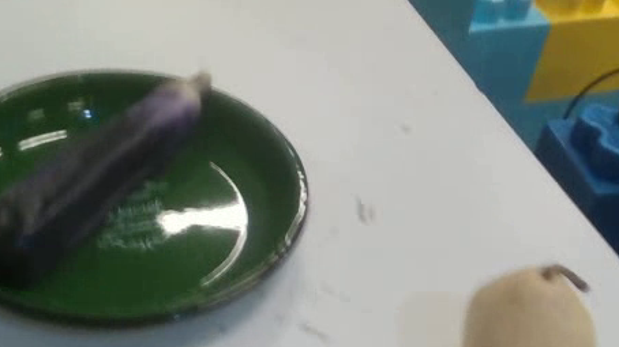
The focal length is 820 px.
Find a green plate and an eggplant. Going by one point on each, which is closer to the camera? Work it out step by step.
Green plate: pixel (195, 238), depth ~ 51.0 cm
Eggplant: pixel (47, 214), depth ~ 46.0 cm
Compare the depths: 46.0 < 51.0
Answer: eggplant
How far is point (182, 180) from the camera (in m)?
0.545
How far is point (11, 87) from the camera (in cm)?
54.0
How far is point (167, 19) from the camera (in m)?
0.686
